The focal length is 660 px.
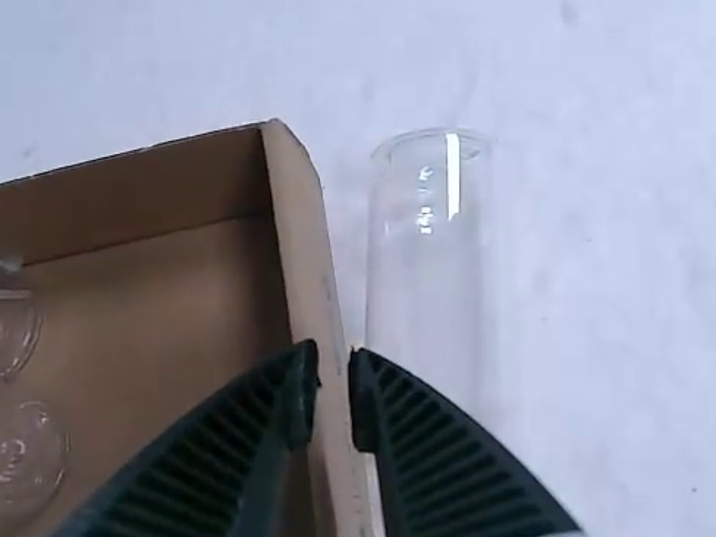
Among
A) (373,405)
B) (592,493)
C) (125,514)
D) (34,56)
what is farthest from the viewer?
(34,56)

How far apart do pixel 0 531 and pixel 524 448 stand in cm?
16.5

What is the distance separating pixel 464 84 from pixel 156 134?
119mm

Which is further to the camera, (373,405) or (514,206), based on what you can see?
(514,206)

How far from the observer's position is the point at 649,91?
23.2 centimetres

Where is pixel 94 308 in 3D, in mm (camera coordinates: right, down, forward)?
(-93, 14, 233)

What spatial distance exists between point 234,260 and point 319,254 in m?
0.04

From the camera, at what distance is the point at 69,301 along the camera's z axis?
0.770 ft

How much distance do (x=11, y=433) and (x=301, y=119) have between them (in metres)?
0.15

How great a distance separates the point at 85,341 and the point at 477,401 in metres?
0.14

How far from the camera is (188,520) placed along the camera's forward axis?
8.7 cm

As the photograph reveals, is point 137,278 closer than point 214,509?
No

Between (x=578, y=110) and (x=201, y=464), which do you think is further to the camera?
(x=578, y=110)

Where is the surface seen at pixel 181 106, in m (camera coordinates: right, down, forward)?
(-0.069, -0.063, 0.259)

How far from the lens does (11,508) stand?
0.694 ft

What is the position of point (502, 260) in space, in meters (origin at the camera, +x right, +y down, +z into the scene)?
(0.048, -0.003, 0.221)

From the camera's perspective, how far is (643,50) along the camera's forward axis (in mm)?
238

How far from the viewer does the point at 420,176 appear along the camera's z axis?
9.18 inches

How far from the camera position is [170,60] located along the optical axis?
0.875ft

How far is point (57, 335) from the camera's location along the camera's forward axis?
23.2cm

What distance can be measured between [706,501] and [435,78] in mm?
165

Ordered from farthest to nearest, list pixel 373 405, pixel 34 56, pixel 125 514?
pixel 34 56 > pixel 373 405 > pixel 125 514

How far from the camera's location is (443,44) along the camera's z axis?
251 millimetres
